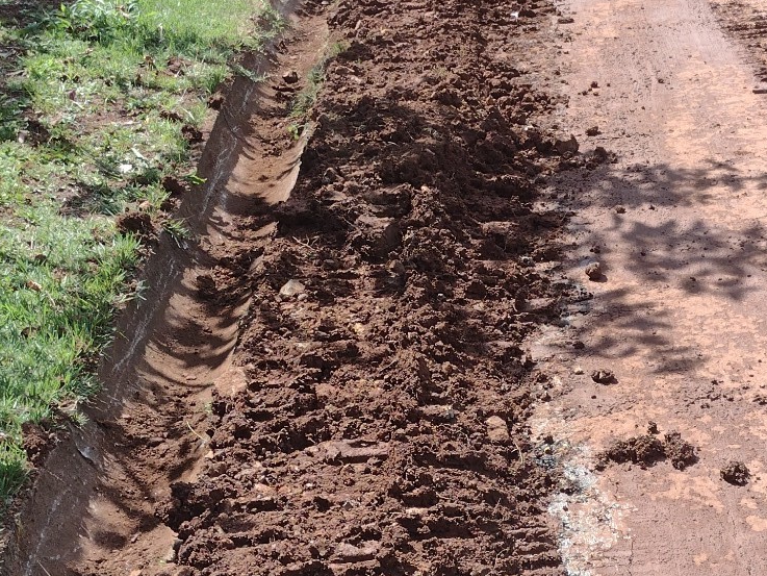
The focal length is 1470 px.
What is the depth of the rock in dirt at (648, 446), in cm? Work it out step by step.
Opposite edges: (598, 456), (698, 459)
Actual size ≈ 25.6 cm
Apparent size = √((698 - 598)² + (459 - 456)²) = 100 px
Depth = focal length × actual size / apparent size = 1470 × 25.6 / 100 = 376.3 cm
